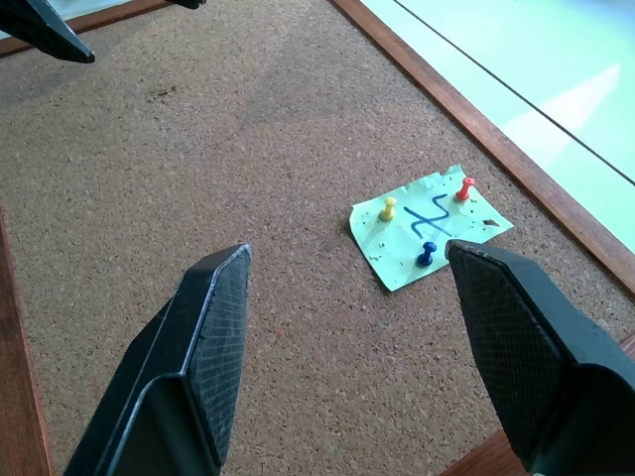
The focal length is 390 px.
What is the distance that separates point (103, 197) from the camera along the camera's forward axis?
22.3cm

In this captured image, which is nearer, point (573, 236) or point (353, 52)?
point (573, 236)

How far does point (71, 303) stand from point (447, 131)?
9.21 inches

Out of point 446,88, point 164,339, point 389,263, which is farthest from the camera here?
point 446,88

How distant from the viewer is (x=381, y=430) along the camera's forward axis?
163 millimetres

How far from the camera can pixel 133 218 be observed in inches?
8.51

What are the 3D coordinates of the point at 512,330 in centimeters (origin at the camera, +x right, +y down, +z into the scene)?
(3.7, 1.7, 7.1)

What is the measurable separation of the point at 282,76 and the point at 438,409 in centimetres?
22.8

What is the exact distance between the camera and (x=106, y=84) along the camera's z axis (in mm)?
270

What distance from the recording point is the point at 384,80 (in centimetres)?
26.9

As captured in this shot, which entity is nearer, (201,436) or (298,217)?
(201,436)

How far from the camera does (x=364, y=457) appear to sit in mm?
158

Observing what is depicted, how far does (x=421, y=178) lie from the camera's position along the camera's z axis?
0.736 feet

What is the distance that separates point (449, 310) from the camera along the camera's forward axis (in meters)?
0.188

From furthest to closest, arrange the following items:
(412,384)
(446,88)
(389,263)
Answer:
1. (446,88)
2. (389,263)
3. (412,384)

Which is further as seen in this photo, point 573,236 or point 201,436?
point 573,236

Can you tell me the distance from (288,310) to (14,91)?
252mm

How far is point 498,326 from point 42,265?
0.218 m

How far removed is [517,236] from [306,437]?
14.8 cm

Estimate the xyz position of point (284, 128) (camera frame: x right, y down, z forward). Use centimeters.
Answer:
(-1.8, -7.0, 24.9)

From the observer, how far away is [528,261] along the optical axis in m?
0.077

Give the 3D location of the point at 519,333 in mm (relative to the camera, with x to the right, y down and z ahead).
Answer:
(37, 17, 69)

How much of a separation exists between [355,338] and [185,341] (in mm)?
130
